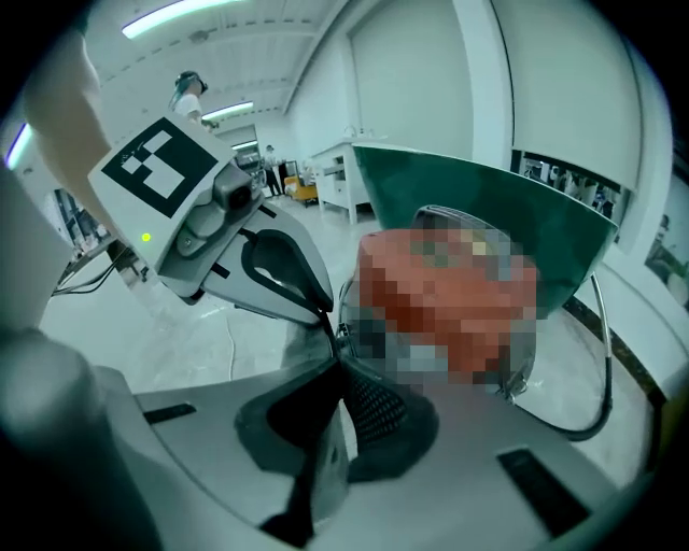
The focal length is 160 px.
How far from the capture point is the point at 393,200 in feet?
2.106

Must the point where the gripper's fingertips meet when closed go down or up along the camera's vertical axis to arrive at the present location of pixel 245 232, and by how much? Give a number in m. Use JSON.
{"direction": "up", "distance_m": 0.087}

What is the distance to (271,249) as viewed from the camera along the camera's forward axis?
5.61 inches

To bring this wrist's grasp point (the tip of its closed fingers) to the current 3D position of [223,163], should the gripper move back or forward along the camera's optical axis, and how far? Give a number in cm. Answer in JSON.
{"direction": "back", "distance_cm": 3.2}

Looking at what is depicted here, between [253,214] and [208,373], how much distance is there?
0.702 m

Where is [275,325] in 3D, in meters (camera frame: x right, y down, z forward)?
(-0.291, 0.200, 0.644)

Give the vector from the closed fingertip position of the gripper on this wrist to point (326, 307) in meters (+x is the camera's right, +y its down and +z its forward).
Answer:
(-0.008, -0.027, 0.036)

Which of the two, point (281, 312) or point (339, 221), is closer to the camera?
point (281, 312)

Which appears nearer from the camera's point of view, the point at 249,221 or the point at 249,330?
the point at 249,221

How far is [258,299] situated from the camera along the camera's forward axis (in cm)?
10.8

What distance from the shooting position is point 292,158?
4275 mm

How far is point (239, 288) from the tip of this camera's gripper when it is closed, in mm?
80

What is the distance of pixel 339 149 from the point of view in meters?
1.214

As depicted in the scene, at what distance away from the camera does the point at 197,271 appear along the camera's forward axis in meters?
0.083

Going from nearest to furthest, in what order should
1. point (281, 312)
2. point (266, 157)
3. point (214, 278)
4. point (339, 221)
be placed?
1. point (214, 278)
2. point (281, 312)
3. point (339, 221)
4. point (266, 157)

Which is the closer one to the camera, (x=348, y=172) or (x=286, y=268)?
(x=286, y=268)

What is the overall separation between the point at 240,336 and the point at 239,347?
57 mm

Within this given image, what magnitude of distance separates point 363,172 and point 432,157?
0.385m

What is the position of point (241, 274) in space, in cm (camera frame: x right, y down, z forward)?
(-7.2, -0.2, 10.4)

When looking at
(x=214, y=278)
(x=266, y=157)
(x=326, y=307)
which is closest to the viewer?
(x=214, y=278)

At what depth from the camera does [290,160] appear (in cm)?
428.5

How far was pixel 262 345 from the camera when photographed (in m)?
0.565

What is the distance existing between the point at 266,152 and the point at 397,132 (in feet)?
14.874

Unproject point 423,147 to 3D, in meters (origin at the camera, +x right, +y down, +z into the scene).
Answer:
(0.696, -1.143, 1.119)

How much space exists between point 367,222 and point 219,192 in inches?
63.01

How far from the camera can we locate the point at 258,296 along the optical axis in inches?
4.28

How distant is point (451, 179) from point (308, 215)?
1.898m
